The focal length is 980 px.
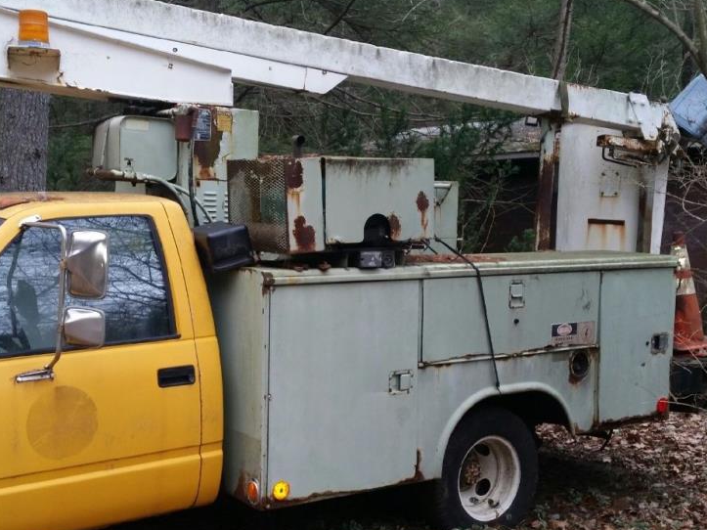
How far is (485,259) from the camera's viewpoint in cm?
626

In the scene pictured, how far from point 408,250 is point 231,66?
59.6 inches

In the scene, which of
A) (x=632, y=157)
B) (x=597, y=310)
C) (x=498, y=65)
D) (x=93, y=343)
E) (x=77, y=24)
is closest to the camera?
(x=93, y=343)

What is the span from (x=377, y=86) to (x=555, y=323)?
1987 millimetres

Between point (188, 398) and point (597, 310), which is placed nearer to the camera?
point (188, 398)

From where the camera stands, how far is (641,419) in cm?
671

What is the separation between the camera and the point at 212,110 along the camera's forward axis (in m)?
5.72

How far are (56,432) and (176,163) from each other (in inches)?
80.1

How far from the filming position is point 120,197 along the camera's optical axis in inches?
200

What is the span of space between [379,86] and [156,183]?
6.17ft

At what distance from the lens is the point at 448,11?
546 inches

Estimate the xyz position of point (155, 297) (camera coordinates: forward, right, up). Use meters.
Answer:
(4.83, -0.99, -0.16)

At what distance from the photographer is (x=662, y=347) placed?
679 cm

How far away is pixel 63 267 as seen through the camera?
4191mm

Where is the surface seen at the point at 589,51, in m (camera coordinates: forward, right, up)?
(15.68, 3.67, 3.34)

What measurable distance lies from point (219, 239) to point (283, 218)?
1.24ft

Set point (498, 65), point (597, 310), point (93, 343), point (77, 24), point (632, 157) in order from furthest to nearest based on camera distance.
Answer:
point (498, 65), point (632, 157), point (597, 310), point (77, 24), point (93, 343)

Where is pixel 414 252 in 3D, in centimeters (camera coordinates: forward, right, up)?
(642, 39, 8)

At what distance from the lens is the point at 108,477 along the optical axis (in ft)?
15.0

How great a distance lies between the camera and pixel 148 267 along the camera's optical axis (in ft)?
15.9

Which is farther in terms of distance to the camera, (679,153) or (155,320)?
(679,153)

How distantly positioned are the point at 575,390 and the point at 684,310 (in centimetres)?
163

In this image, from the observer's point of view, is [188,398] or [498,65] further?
[498,65]
